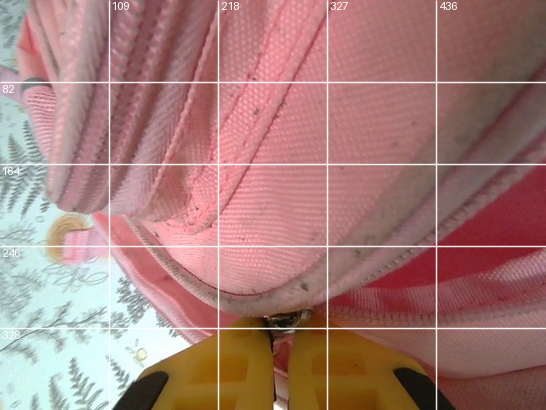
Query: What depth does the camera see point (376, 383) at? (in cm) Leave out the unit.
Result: 5.8
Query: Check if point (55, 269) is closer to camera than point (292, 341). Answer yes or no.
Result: No
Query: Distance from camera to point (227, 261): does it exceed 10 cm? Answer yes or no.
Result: No
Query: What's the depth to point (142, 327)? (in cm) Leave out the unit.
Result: 22.6
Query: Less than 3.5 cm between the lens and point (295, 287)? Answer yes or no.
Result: No
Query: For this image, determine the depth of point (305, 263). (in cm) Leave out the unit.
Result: 7.0
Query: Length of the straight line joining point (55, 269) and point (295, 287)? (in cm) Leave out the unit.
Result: 26.1
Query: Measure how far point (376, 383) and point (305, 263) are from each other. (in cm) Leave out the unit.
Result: 2.5
